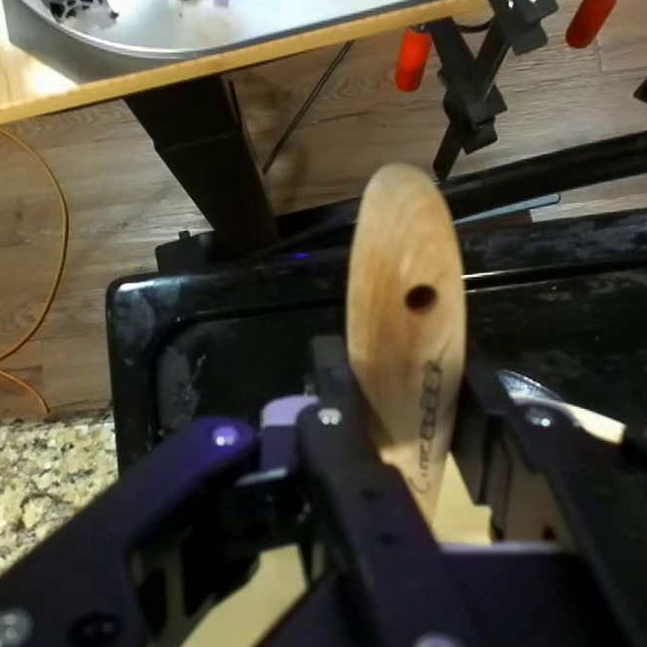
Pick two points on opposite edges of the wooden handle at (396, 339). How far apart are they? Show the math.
Real size ≈ 2.3 cm
Edge pixels: (346, 337), (464, 342)
Size in pixels = sqrt((464 - 346)^2 + (342 - 337)^2) = 118 px
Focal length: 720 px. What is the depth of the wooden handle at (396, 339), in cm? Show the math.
Distance from the camera = focal length * real size / size in pixels = 720 * 2.3 / 118 = 14.0 cm
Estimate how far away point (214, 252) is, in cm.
118.3
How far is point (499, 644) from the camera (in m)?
0.080
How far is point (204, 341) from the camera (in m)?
0.348
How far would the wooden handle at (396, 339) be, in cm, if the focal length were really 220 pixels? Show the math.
Distance from the camera = focal length * real size / size in pixels = 220 * 2.3 / 118 = 4.3 cm
